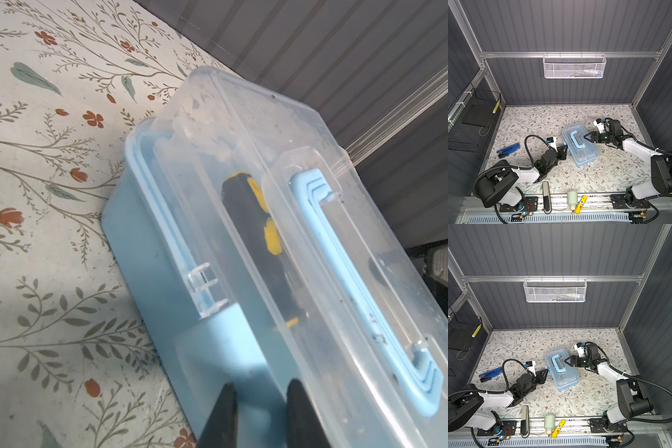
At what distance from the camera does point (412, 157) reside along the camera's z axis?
26.25 inches

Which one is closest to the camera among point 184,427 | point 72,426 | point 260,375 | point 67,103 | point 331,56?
point 260,375

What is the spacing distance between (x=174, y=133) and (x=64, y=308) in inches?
4.40

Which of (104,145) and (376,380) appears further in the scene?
(104,145)

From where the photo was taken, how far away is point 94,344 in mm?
174

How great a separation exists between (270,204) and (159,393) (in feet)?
0.43

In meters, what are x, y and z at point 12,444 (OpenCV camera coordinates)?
(-0.091, 0.091, 0.137)

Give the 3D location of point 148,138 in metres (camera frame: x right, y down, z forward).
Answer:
(-0.038, -0.041, 0.157)

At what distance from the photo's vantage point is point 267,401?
96mm

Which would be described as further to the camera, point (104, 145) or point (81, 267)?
point (104, 145)

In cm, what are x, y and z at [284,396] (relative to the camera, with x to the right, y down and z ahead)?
(2.2, 5.8, 9.9)

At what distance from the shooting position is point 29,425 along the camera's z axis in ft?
0.47

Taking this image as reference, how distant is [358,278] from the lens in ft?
0.42

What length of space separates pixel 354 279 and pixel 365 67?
0.62 metres

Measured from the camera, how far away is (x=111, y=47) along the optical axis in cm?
32.6

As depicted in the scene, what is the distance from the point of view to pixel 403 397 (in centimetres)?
10.5

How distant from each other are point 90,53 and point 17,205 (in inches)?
7.10

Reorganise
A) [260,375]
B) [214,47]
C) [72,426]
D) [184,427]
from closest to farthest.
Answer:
1. [260,375]
2. [72,426]
3. [184,427]
4. [214,47]

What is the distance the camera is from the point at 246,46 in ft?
1.72

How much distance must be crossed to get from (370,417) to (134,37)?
1.348 ft

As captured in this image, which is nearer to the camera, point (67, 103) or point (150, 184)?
point (150, 184)

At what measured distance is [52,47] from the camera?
0.900 feet

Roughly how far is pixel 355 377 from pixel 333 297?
0.03 m
